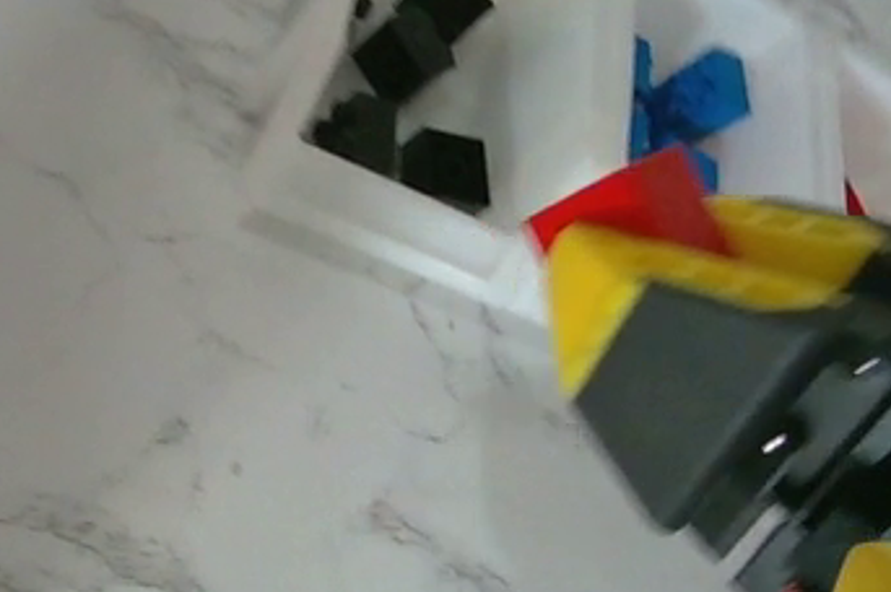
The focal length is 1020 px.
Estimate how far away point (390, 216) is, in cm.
37.7
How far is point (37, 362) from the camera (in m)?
0.339
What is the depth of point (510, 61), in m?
0.452
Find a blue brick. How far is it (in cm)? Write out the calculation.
Pixel: (700, 102)
Edges: (684, 66), (719, 129)
Size in pixels = √((719 - 684)² + (129 - 66)²) = 72 px
Real size ≈ 3.5 cm
Depth = focal length · real size / size in pixels = 1020 · 3.5 / 72 = 49.6 cm
